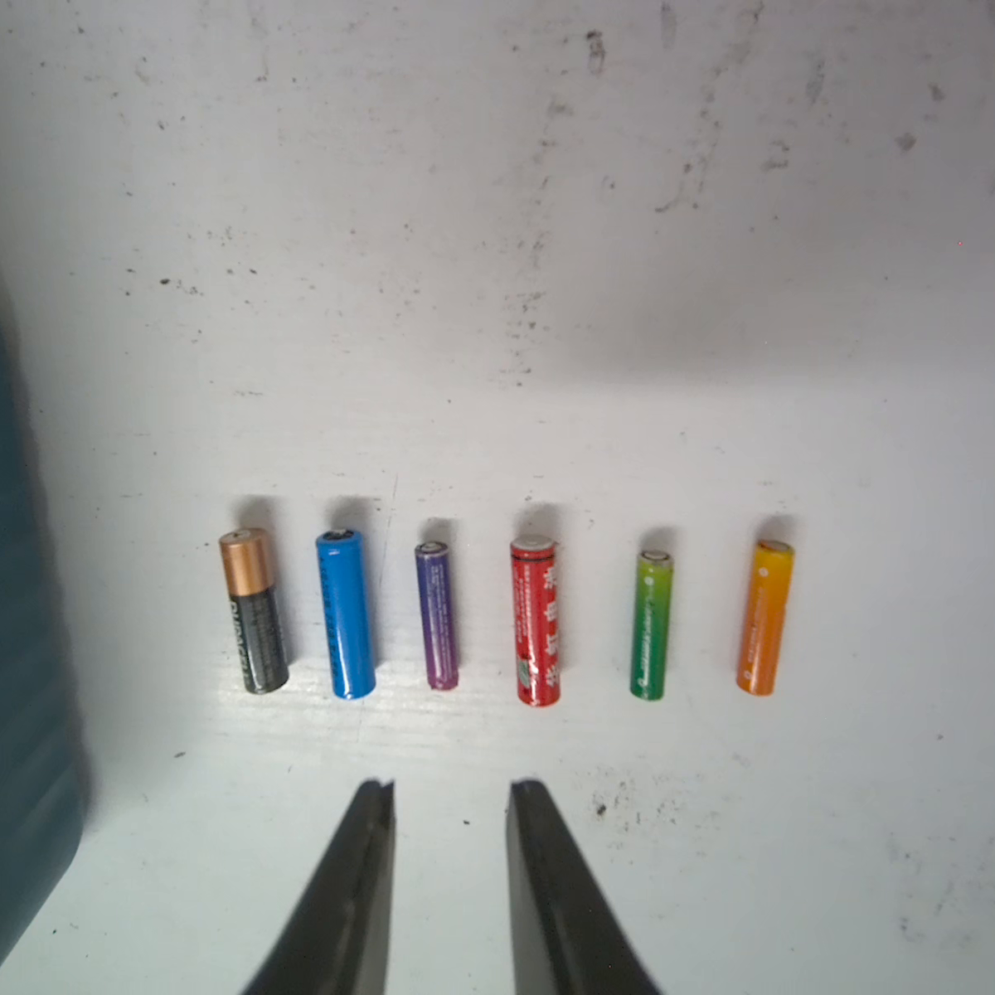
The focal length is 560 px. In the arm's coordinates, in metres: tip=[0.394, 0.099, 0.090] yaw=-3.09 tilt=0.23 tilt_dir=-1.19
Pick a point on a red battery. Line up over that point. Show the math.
Red battery: pixel (532, 550)
Going straight down, the gripper lands at: (459, 605)
Error right in the image ~ 0.021 m
Error up in the image ~ 0.020 m
Image right, in the arm's axes = (cos(yaw), sin(yaw)) = (cos(-3.09), sin(-3.09)) = (-0.999, -0.052)
Image up, in the arm's axes = (-sin(yaw), cos(yaw)) = (0.052, -0.999)
Move = error right * image right + error up * image up = 0.021 * (-0.999, -0.052) + 0.020 * (0.052, -0.999) = (-0.020, -0.021) m
Goal = tip + move = (0.394, 0.099) + (-0.020, -0.021) = (0.374, 0.078) m
Distance to move = sqrt((-0.020)**2 + (-0.021)**2) = 0.029 m
Already lined up (within 0.02 m)? 0.029 >= 0.02, so no
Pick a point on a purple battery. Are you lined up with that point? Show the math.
Purple battery: pixel (433, 565)
Going straight down, the gripper lands at: (459, 605)
Error right in the image ~ -0.007 m
Error up in the image ~ 0.013 m
Image right, in the arm's axes = (cos(yaw), sin(yaw)) = (cos(-3.09), sin(-3.09)) = (-0.999, -0.052)
Image up, in the arm's axes = (-sin(yaw), cos(yaw)) = (0.052, -0.999)
Move = error right * image right + error up * image up = -0.007 * (-0.999, -0.052) + 0.013 * (0.052, -0.999) = (0.008, -0.013) m
Goal = tip + move = (0.394, 0.099) + (0.008, -0.013) = (0.402, 0.086) m
Distance to move = sqrt(0.008**2 + (-0.013)**2) = 0.015 m
Lined up (within 0.02 m)? 0.015 < 0.02, so yes
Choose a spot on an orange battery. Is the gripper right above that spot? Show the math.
Orange battery: pixel (776, 557)
Going straight down, the gripper lands at: (459, 605)
Error right in the image ~ 0.090 m
Error up in the image ~ 0.019 m
Image right, in the arm's axes = (cos(yaw), sin(yaw)) = (cos(-3.09), sin(-3.09)) = (-0.999, -0.052)
Image up, in the arm's axes = (-sin(yaw), cos(yaw)) = (0.052, -0.999)
Move = error right * image right + error up * image up = 0.090 * (-0.999, -0.052) + 0.019 * (0.052, -0.999) = (-0.089, -0.024) m
Goal = tip + move = (0.394, 0.099) + (-0.089, -0.024) = (0.305, 0.075) m
Distance to move = sqrt((-0.089)**2 + (-0.024)**2) = 0.092 m
Lined up (within 0.02 m)? 0.092 >= 0.02, so no
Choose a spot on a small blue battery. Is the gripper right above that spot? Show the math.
Small blue battery: pixel (339, 547)
Going straight down, the gripper lands at: (459, 605)
Error right in the image ~ -0.035 m
Error up in the image ~ 0.019 m
Image right, in the arm's axes = (cos(yaw), sin(yaw)) = (cos(-3.09), sin(-3.09)) = (-0.999, -0.052)
Image up, in the arm's axes = (-sin(yaw), cos(yaw)) = (0.052, -0.999)
Move = error right * image right + error up * image up = -0.035 * (-0.999, -0.052) + 0.019 * (0.052, -0.999) = (0.036, -0.017) m
Goal = tip + move = (0.394, 0.099) + (0.036, -0.017) = (0.430, 0.082) m
Distance to move = sqrt(0.036**2 + (-0.017)**2) = 0.040 m
Lined up (within 0.02 m)? 0.040 >= 0.02, so no
